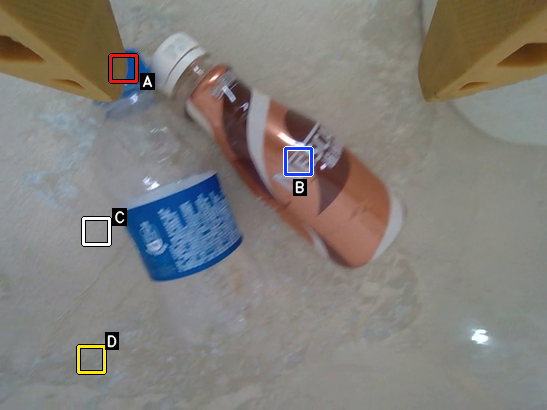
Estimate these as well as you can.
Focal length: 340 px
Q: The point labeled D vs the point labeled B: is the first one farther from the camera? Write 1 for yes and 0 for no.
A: 1
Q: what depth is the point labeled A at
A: Around 3.7 inches.
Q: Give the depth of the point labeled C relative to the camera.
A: Around 8.2 inches.
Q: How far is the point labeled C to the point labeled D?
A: Around 3.5 inches.
